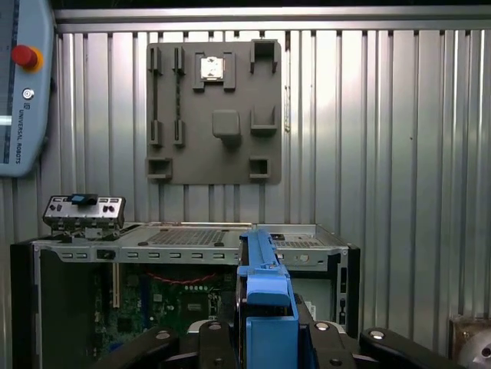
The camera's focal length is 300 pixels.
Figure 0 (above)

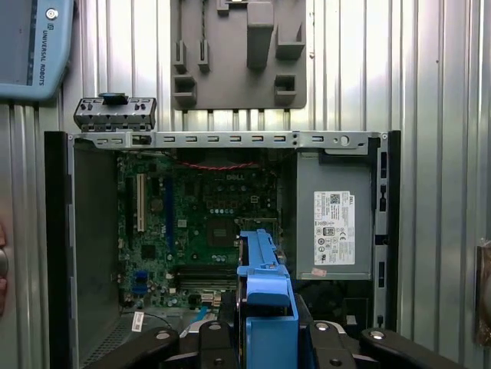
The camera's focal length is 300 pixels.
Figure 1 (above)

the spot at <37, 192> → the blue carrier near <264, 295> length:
0.504 meters
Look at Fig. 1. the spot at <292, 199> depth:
0.345 meters
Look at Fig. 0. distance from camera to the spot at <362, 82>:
0.472 meters
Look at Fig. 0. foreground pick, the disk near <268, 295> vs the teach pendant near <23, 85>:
The disk
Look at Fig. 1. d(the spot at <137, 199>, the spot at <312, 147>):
0.275 meters
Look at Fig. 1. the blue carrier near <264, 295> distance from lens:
0.117 meters
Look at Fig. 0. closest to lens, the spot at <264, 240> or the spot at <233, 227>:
The spot at <264, 240>
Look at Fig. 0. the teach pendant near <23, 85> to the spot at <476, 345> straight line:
0.785 meters
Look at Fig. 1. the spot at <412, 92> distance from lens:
0.470 meters
